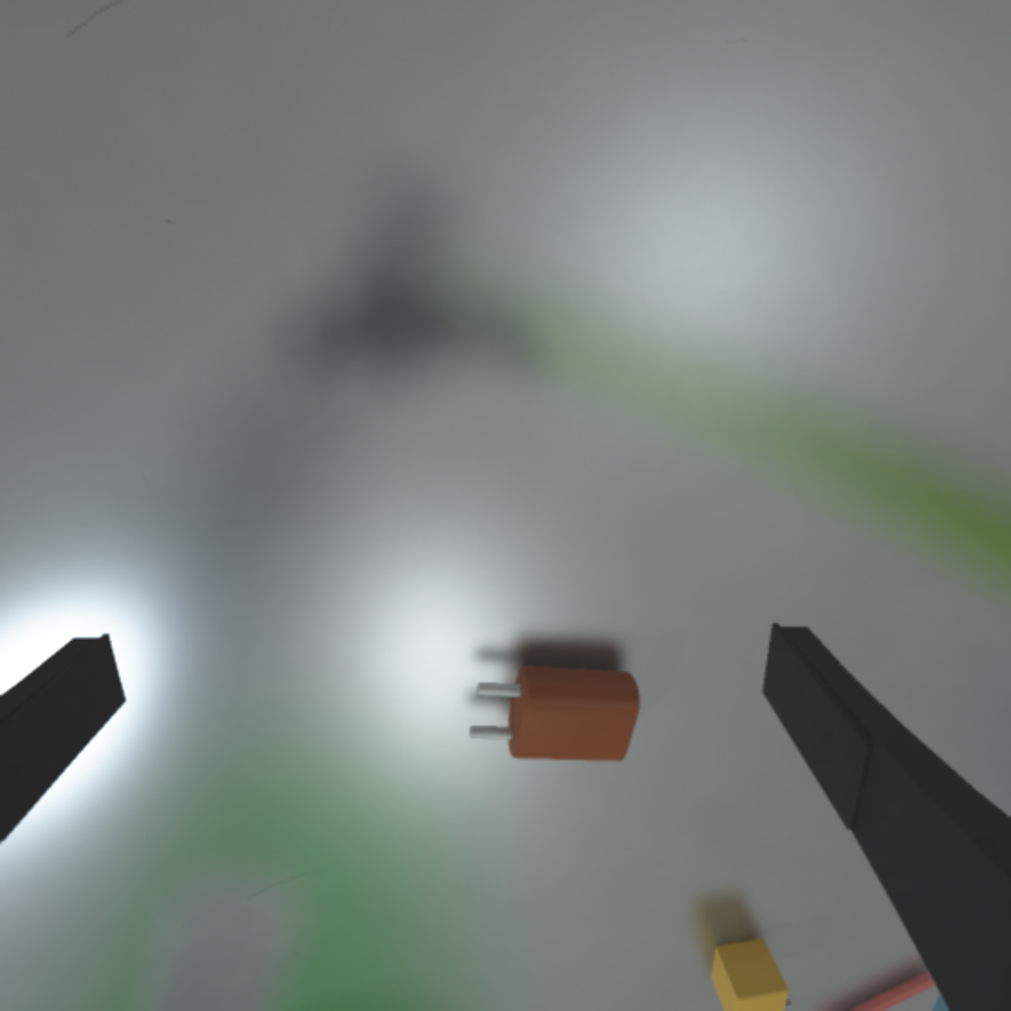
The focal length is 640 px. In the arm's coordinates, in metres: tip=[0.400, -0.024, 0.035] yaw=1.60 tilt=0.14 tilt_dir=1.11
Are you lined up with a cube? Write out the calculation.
Cube: at (748, 977)
Spot straight below the gripper: (429, 445)
Gap right in the image ≈ 0.130 m
Gap up in the image ≈ -0.262 m
Image right, in the arm's axes = (cos(yaw), sin(yaw)) = (cos(1.60), sin(1.60)) = (-0.029, 1.000)
Image up, in the arm's axes = (-sin(yaw), cos(yaw)) = (-1.000, -0.029)
Move = gap right × image right + gap up × image up = 0.130 × (-0.029, 1.000) + (-0.262) × (-1.000, -0.029) = (0.258, 0.138) m
Goal = tip + move = (0.400, -0.024) + (0.258, 0.138) = (0.658, 0.114) m
Distance to move = √(0.258² + 0.138²) = 0.293 m
Lined up (within 0.02 m)? 0.293 ≥ 0.02, so no
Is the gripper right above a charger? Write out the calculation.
Charger: at (565, 714)
Spot straight below the gripper: (429, 445)
Gap right in the image ≈ 0.040 m
Gap up in the image ≈ -0.091 m
Image right, in the arm's axes = (cos(yaw), sin(yaw)) = (cos(1.60), sin(1.60)) = (-0.029, 1.000)
Image up, in the arm's axes = (-sin(yaw), cos(yaw)) = (-1.000, -0.029)
Move = gap right × image right + gap up × image up = 0.040 × (-0.029, 1.000) + (-0.091) × (-1.000, -0.029) = (0.090, 0.043) m
Goal = tip + move = (0.400, -0.024) + (0.090, 0.043) = (0.490, 0.019) m
Distance to move = √(0.090² + 0.043²) = 0.100 m
Lined up (within 0.02 m)? 0.100 ≥ 0.02, so no
